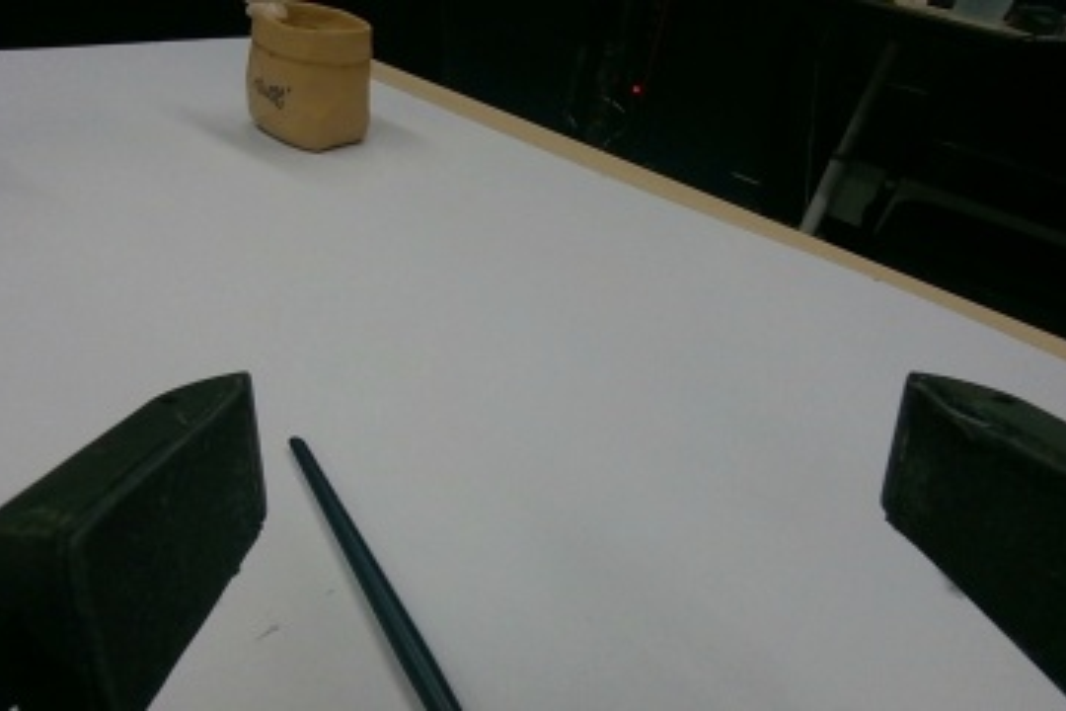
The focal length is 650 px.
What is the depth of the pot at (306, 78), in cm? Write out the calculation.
Physical size ≈ 7.9 cm
Edges: (247, 75), (368, 75)
Apparent size = 368 - 247 = 121 px
Depth = focal length · physical size / apparent size = 650 · 7.9 / 121 = 42.4 cm
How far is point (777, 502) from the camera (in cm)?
23.9
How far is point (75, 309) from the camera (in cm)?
26.4
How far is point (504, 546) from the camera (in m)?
0.20
